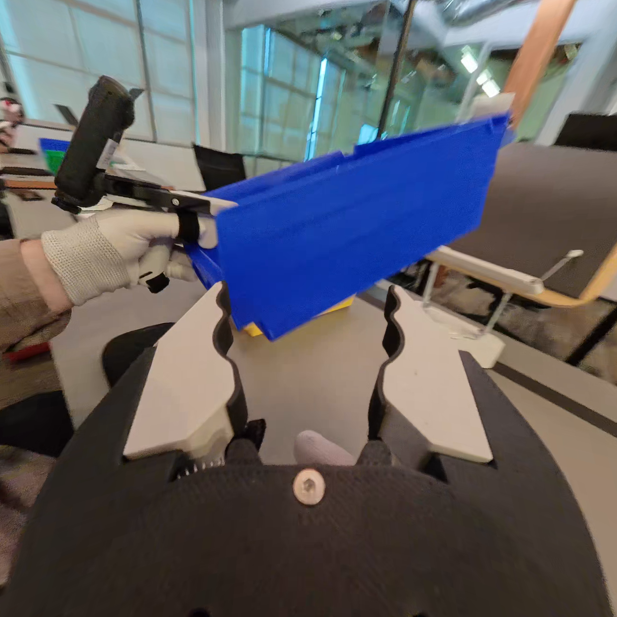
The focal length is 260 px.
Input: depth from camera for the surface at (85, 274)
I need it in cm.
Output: around 26.3 cm
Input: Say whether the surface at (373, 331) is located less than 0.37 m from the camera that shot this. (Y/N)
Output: N
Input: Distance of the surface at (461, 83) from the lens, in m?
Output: around 3.807 m
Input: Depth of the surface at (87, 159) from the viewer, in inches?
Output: around 9.6 in
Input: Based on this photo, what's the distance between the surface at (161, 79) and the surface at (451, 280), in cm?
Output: around 517.4 cm
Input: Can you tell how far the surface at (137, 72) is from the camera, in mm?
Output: around 3769 mm
